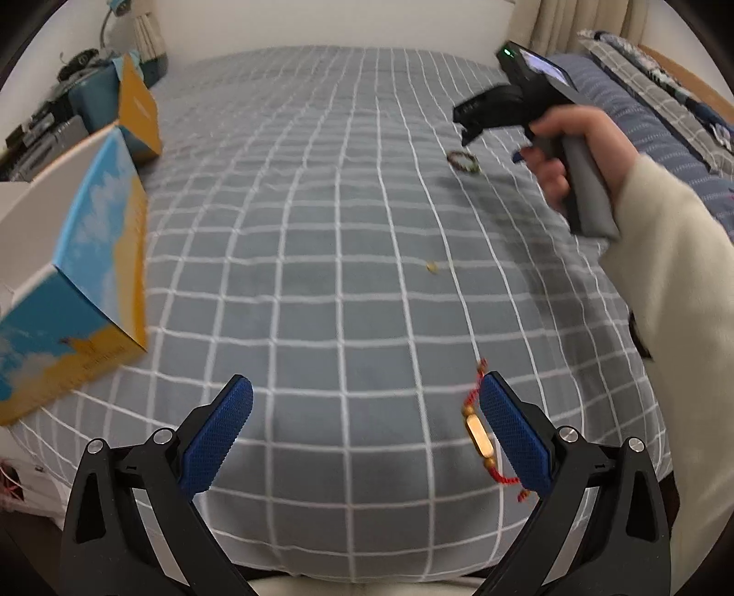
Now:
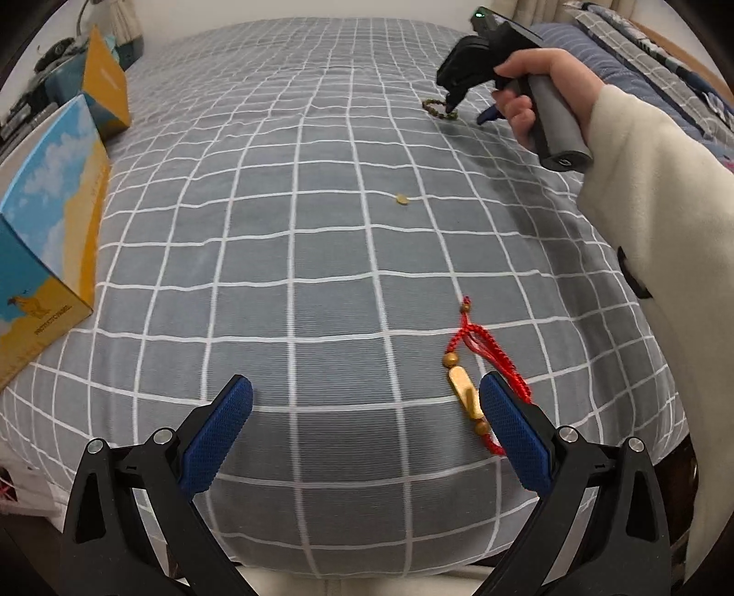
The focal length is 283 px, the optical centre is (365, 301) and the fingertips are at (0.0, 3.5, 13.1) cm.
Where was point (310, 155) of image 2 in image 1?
[350, 218]
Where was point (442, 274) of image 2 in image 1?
[465, 338]
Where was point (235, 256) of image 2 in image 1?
[288, 315]
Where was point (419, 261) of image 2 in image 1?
[446, 326]
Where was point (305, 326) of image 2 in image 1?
[354, 382]
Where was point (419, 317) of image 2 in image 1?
[446, 375]
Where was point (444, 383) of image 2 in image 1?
[463, 429]
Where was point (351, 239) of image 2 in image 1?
[390, 308]
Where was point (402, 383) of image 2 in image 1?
[431, 429]
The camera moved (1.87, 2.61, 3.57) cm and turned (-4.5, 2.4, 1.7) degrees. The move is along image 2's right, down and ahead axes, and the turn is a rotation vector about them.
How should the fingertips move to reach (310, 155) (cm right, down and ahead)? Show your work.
Match in image 1: (350, 218)
Lens distortion: too large to triangulate
Estimated depth: about 21.7 cm
Right of the camera: about -4.7 cm
Down from the camera: about -12.6 cm
Offset = (right, down, depth) - fingertips = (-4.7, -12.6, 21.7) - (0.0, 3.5, 13.1) = (-4.7, -16.1, 8.6) cm
If I closed now, would that point be between the fingertips? no
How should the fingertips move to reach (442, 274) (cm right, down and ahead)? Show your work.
Match in image 1: (465, 338)
Lens distortion: too large to triangulate
Estimated depth: about 17.0 cm
Right of the camera: about 4.8 cm
Down from the camera: about -1.7 cm
Offset = (right, down, depth) - fingertips = (4.8, -1.7, 17.0) - (0.0, 3.5, 13.1) = (4.8, -5.2, 3.9) cm
If I closed now, would that point be between the fingertips? no
